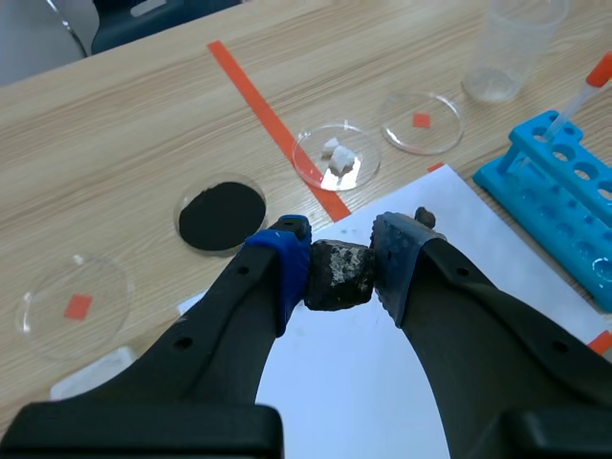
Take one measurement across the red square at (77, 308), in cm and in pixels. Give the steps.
Real span ~ 2.1 cm
Edges: (73, 318), (83, 295)
Apparent span = sqrt((83 - 73)**2 + (318 - 295)**2) = 25 px
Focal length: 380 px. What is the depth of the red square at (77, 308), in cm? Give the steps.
Distance = focal length * real span / apparent span = 380 * 2.1 / 25 = 31.9 cm
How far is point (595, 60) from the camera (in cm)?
46.8
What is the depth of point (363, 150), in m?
0.403
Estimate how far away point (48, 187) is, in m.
0.391
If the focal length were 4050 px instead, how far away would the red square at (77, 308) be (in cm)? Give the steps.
Distance = focal length * real span / apparent span = 4050 * 2.1 / 25 = 340.2 cm
